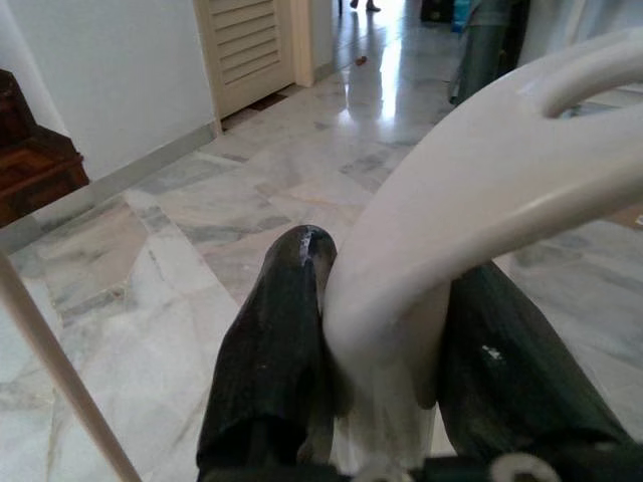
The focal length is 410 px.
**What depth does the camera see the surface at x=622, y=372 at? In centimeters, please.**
83.8

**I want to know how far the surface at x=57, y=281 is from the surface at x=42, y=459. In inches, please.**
19.2

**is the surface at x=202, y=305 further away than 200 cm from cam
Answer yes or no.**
no

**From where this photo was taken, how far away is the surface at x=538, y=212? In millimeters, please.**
67

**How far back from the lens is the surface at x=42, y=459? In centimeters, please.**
76.6

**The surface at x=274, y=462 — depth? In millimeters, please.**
70

